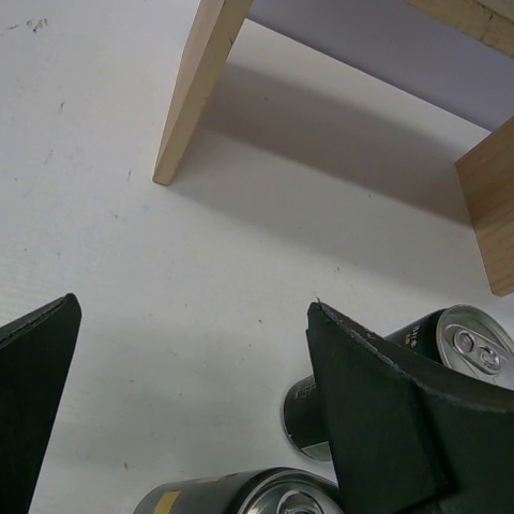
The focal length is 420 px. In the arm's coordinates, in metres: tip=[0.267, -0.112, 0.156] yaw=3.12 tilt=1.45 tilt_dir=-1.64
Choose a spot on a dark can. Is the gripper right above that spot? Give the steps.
Dark can: pixel (277, 489)
Where the gripper would land: (111, 399)
Gap right in the picture ≈ 0.034 m
Gap up in the picture ≈ -0.056 m
Picture right, in the arm's axes = (cos(yaw), sin(yaw)) = (cos(3.12), sin(3.12)) = (-1.000, 0.022)
Picture up, in the arm's axes = (-sin(yaw), cos(yaw)) = (-0.022, -1.000)
Move = gap right × picture right + gap up × picture up = 0.034 × (-1.000, 0.022) + (-0.056) × (-0.022, -1.000) = (-0.033, 0.057) m
Target = tip + move = (0.267, -0.112) + (-0.033, 0.057) = (0.234, -0.055) m
Distance to move = √((-0.033)² + 0.057²) = 0.066 m
Lined up (within 0.02 m)? 0.066 ≥ 0.02, so no
